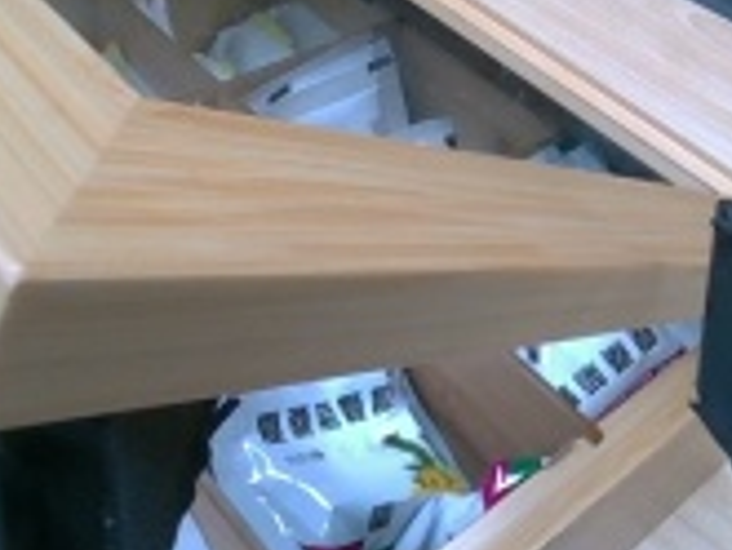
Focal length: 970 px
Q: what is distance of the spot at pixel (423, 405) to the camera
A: The spot at pixel (423, 405) lies at roughly 24.2 centimetres from the camera.
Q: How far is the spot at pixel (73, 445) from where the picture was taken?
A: The spot at pixel (73, 445) appears at a camera distance of 7.2 centimetres.
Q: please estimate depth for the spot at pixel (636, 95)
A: The spot at pixel (636, 95) appears at a camera distance of 41.5 centimetres.
